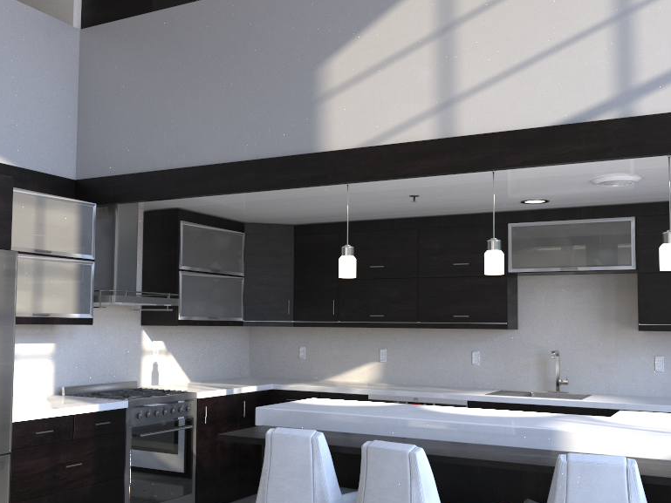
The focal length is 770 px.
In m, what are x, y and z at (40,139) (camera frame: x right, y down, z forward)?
(-2.00, -0.76, 5.17)

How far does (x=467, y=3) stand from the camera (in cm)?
424

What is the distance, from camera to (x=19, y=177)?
4.97 meters

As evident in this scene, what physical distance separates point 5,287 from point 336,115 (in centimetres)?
208

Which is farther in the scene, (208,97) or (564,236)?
(564,236)

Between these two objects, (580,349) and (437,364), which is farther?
(437,364)

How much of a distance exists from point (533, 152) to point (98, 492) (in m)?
3.21

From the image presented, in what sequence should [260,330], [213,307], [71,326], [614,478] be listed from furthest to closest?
[260,330] → [213,307] → [71,326] → [614,478]

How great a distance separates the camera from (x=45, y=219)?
4743 millimetres

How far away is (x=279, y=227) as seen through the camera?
687 cm

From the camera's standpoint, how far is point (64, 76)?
5389mm

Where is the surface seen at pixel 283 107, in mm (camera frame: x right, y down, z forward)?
(-319, -872, 4710)

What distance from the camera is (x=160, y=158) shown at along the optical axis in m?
5.11

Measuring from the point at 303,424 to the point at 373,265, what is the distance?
2.86 meters

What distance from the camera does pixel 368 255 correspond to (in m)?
6.56

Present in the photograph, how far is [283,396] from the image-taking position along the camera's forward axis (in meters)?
6.42

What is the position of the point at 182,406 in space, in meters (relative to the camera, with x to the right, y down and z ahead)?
(-1.07, 1.09, 5.35)

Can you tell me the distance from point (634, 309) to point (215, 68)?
139 inches

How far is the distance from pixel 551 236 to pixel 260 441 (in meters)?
3.27

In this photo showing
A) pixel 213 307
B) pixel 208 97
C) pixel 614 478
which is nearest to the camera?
pixel 614 478

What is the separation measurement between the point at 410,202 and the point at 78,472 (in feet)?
9.58

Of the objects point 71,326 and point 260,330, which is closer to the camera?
point 71,326

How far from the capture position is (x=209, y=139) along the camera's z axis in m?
4.94
